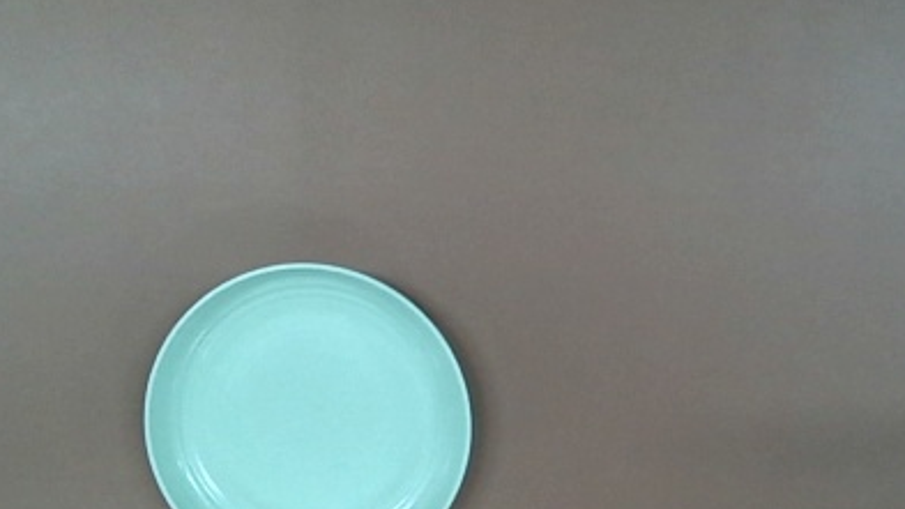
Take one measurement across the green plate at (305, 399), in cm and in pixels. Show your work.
Physical size ≈ 19.9 cm
Edges: (146, 423), (470, 423)
Size in the image = 470 − 146 = 324 px
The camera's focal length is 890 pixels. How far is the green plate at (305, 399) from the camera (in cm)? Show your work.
Distance from the camera = focal length × physical size ÷ size in the image = 890 × 19.9 ÷ 324 = 54.7 cm
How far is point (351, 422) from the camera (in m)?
0.561
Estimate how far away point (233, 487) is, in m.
0.566
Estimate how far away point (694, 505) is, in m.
0.568
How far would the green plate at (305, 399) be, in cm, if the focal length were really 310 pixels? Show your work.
Distance from the camera = focal length × physical size ÷ size in the image = 310 × 19.9 ÷ 324 = 19.0 cm
